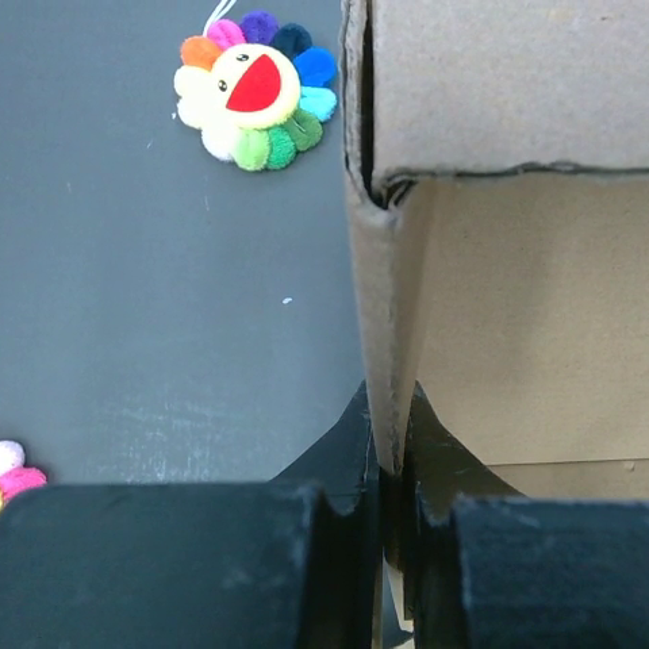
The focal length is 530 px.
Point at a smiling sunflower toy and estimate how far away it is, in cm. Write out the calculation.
Position in the image: (254, 77)
Edge pixels: (183, 61), (327, 119)
Apparent size = sqrt((327 - 183)**2 + (119 - 61)**2) = 155 px
Real size ~ 6.8 cm
Depth = focal length * real size / apparent size = 530 * 6.8 / 155 = 23.3 cm
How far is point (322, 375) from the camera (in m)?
0.225
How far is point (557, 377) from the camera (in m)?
0.168
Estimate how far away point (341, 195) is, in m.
0.239
